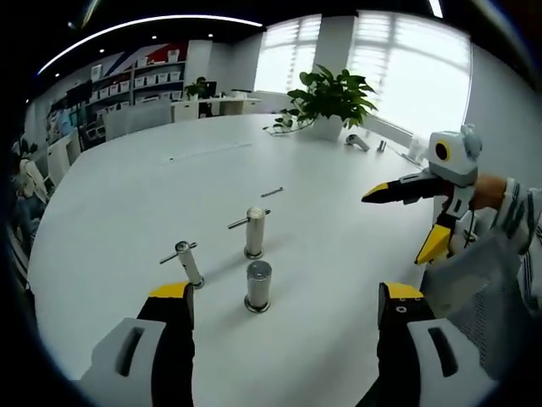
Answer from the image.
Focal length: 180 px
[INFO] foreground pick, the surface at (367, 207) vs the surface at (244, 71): the surface at (367, 207)
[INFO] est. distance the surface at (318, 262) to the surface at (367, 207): 20 cm
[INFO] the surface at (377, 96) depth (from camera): 177 cm
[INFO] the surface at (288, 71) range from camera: 266 cm
